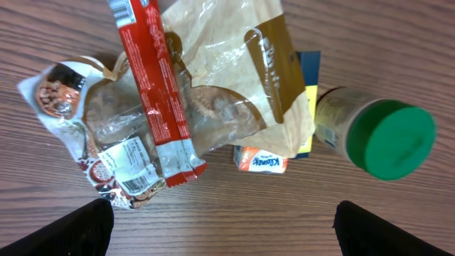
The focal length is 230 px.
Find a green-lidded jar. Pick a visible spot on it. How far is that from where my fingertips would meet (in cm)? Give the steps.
Where the fingertips would meet: pixel (225, 211), depth ≈ 9.5 cm
Green-lidded jar: pixel (378, 130), depth ≈ 17.7 cm
Ahead = object depth - fingertip depth = 17.7 - 9.5 = 8.2 cm
Right of the fingertips ≈ 11.8 cm
Down from the fingertips ≈ -3.2 cm
Total distance = √(ahead² + right² + down²) = √(8.2² + 11.8² + (-3.2)²) = 14.7 cm
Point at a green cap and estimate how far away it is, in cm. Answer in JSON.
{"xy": [392, 131], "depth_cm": 18.0}
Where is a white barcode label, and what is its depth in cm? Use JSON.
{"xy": [125, 13], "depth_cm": 14.8}
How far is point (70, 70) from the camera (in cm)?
16.3
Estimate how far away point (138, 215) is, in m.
0.256
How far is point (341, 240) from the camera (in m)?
0.090
